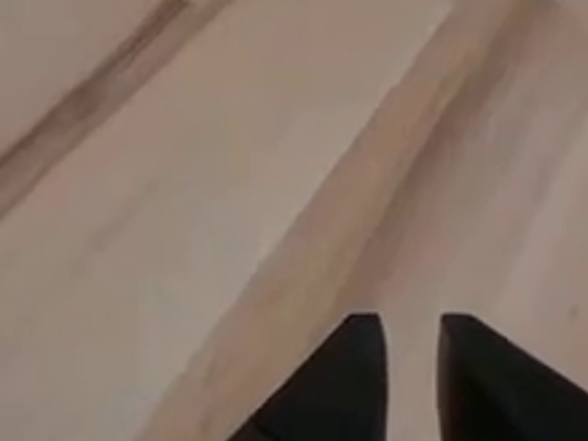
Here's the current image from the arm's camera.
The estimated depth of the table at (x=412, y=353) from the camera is 18 cm.
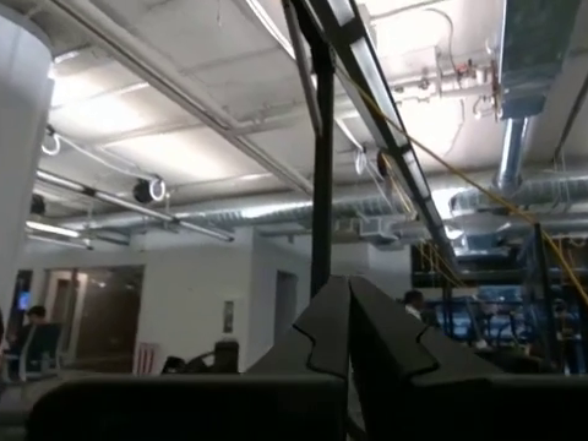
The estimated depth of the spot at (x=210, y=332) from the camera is 597 cm.
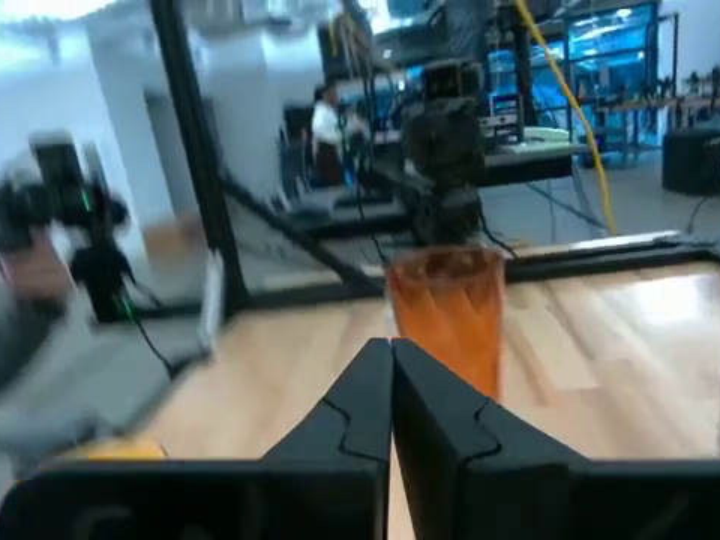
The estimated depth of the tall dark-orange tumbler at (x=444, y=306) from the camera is 31 cm.
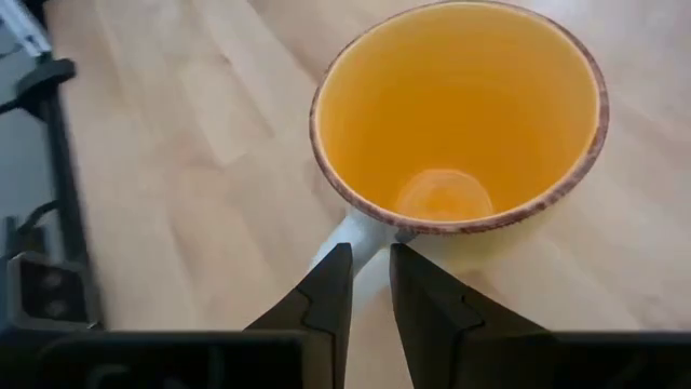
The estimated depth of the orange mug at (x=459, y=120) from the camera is 15 cm.
